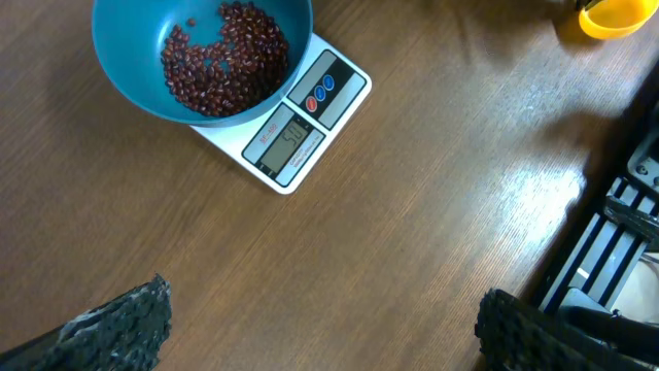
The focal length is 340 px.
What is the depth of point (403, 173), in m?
0.351
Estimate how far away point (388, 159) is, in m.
0.352
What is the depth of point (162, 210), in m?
0.332
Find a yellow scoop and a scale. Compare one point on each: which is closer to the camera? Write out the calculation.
Yellow scoop: pixel (616, 17), depth ≈ 36.9 cm
Scale: pixel (278, 144), depth ≈ 32.9 cm
Depths: 32.9 < 36.9
Closer: scale
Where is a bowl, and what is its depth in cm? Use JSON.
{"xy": [134, 24], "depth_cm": 28.9}
